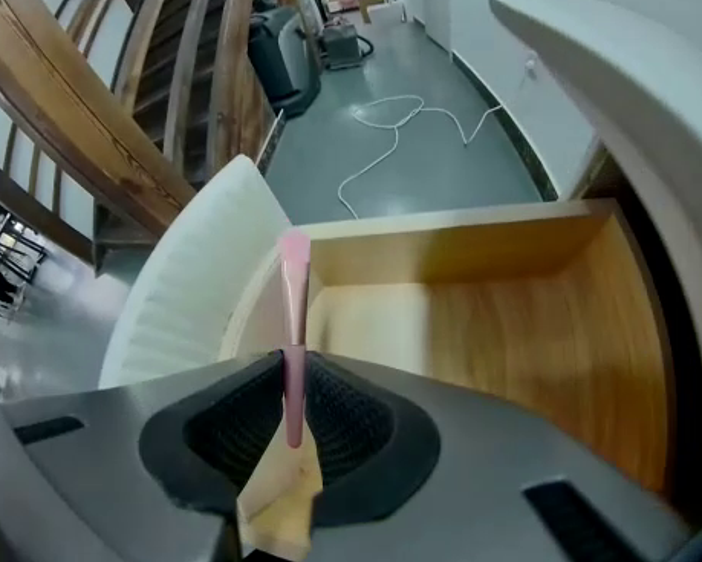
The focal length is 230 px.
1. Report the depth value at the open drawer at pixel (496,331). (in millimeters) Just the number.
231
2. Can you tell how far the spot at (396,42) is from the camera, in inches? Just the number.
69.2
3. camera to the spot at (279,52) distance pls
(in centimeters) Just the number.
93.5
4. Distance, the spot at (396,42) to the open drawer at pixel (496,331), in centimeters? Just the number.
302.0
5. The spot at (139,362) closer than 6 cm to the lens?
no
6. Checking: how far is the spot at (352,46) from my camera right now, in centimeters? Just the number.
138.3
